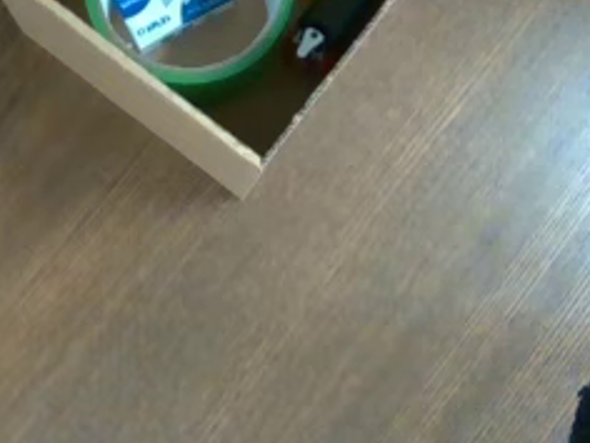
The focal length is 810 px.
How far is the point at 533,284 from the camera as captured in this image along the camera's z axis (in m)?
0.398

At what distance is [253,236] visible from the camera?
1.255 ft

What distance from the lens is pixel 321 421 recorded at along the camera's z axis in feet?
1.250

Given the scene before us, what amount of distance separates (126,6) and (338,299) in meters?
0.167

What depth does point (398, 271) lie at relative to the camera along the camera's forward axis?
1.280ft

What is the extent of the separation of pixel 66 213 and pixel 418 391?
18.0cm

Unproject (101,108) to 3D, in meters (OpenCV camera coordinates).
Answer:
(-0.093, -0.053, 0.377)

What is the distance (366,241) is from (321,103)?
0.223 feet

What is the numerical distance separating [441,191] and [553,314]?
0.075m

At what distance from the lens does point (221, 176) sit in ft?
1.195

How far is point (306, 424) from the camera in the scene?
38.0 centimetres

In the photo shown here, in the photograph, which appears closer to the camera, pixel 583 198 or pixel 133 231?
pixel 133 231

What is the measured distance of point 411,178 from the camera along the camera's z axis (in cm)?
39.4

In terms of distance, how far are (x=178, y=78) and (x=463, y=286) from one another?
0.163 m

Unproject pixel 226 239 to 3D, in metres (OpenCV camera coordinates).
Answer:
(-0.033, 0.008, 0.381)

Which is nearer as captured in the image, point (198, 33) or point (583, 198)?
point (198, 33)

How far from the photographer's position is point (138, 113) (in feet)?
1.158

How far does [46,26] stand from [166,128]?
0.225ft

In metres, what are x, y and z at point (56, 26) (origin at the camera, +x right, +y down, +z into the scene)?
(-0.091, -0.074, 0.297)

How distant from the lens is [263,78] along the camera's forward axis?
38.6 centimetres
